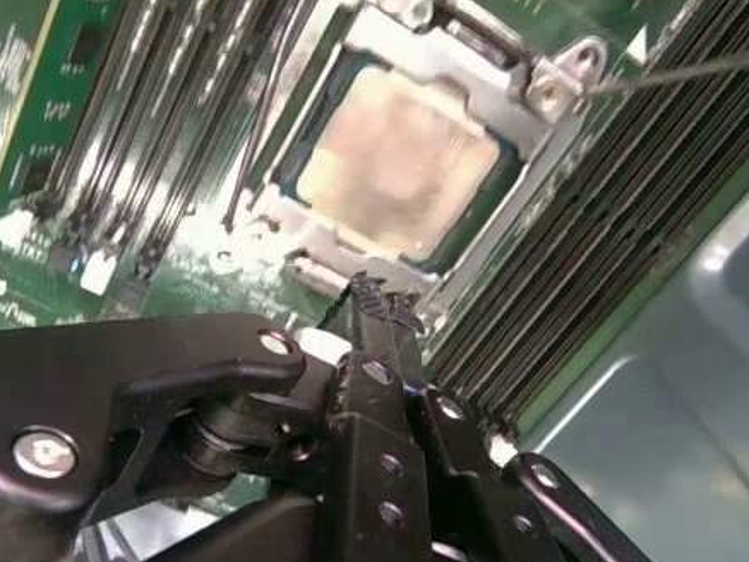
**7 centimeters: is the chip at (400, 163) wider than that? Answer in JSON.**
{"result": false}

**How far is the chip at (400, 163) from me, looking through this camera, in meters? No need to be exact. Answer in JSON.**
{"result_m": 0.18}

